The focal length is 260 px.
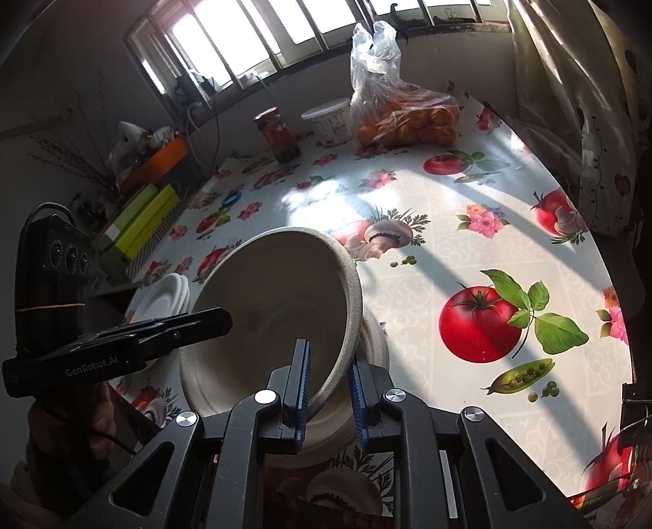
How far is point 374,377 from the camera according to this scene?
8.9cm

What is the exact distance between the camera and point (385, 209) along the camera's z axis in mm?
307

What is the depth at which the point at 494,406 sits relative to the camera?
0.406 ft

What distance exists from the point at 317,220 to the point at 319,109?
1.065 feet

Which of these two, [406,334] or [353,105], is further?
[353,105]

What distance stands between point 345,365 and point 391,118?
1.442 feet

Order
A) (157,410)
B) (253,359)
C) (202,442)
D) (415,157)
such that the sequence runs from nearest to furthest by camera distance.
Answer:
(202,442) → (253,359) → (157,410) → (415,157)

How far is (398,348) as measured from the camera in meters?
0.185

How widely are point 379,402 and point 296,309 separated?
0.114 meters

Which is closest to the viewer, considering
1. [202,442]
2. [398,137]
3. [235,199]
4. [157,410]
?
[202,442]

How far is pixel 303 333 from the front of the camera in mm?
174

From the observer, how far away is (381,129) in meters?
0.419

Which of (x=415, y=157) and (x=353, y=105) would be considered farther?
(x=353, y=105)

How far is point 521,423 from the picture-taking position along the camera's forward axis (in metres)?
0.106

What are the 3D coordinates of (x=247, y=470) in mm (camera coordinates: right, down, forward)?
(-19, 49, 45)

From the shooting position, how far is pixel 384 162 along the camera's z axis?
39.5 cm

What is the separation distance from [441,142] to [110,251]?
0.851 m

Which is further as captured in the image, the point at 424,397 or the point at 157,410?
the point at 157,410

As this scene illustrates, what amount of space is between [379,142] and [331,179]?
0.417 feet

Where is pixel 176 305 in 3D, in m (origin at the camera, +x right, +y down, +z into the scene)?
(-0.203, 0.053, 0.306)

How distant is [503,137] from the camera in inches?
11.49

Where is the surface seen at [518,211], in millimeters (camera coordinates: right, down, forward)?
(208, -61, 219)

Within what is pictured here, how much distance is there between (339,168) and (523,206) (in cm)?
31.2
